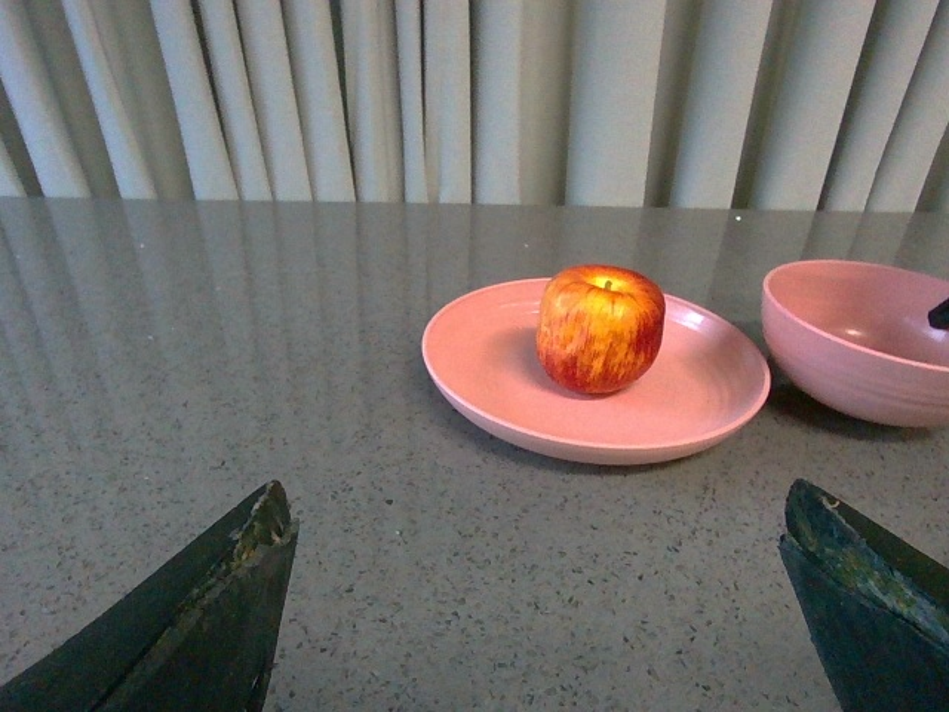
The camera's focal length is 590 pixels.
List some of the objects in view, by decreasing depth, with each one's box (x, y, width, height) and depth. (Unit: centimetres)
white curtain: [0, 0, 949, 212], 64.7 cm
pink bowl: [762, 260, 187, 167], 38.0 cm
pink plate: [423, 279, 347, 185], 34.5 cm
red apple: [537, 264, 129, 131], 29.8 cm

